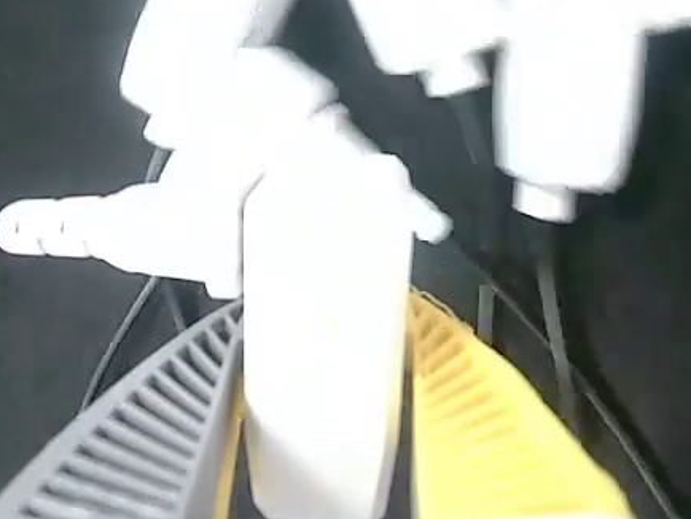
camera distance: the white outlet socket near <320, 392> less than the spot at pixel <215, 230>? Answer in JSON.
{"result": true}

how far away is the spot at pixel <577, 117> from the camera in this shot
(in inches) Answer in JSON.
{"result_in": 6.3}

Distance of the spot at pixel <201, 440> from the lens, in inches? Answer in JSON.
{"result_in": 3.7}

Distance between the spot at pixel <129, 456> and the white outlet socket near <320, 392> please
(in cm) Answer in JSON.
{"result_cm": 3.1}

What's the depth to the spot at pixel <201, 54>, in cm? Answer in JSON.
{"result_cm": 16.8}

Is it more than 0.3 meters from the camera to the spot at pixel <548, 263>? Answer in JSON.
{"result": false}

